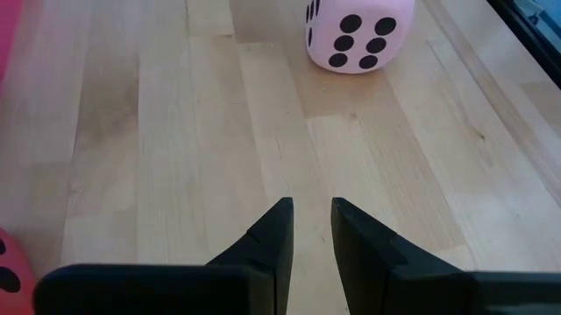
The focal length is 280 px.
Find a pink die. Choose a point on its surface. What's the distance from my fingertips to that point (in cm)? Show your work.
Where the fingertips would meet: pixel (309, 209), depth ≈ 11.0 cm
Pink die: pixel (358, 32), depth ≈ 22.9 cm
Forward = object depth - fingertip depth = 22.9 - 11.0 = 11.9 cm
Right of the fingertips ≈ 5.1 cm
Down from the fingertips ≈ -12.2 cm
Straight-line distance = sqrt(forward^2 + right^2 + down^2) = sqrt(11.9^2 + 5.1^2 + (-12.2)^2) = 17.8 cm
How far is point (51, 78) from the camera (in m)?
0.244
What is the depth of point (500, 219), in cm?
21.3
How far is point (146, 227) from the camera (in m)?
0.194
